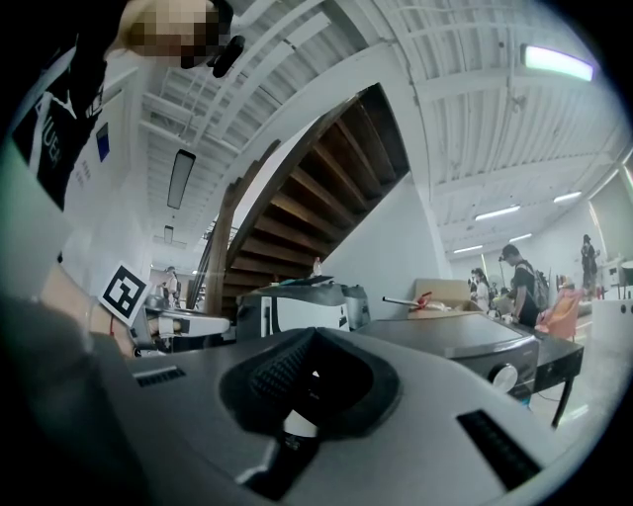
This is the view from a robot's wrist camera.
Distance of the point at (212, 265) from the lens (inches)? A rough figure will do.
Somewhere near 52 in.

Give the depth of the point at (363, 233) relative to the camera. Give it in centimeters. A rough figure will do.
About 193 cm from the camera.

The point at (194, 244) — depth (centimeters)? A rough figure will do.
About 332 cm.

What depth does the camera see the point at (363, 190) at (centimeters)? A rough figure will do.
Roughly 174 cm from the viewpoint.

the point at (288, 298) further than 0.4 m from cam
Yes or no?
Yes.

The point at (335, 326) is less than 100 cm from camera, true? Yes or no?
Yes.

